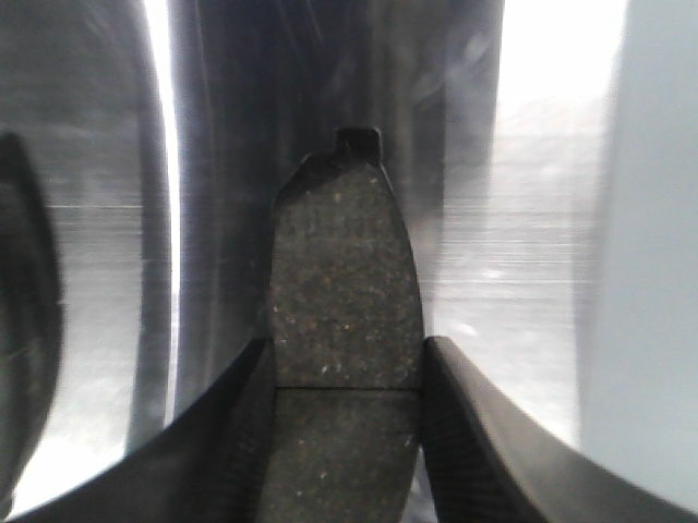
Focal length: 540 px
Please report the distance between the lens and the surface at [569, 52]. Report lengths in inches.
5.9 in

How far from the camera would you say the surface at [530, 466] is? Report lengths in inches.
2.8 in

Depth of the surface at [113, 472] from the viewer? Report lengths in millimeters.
71 mm

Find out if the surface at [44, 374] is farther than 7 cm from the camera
yes

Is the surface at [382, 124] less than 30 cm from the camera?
yes

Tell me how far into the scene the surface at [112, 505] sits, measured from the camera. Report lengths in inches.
2.4 in

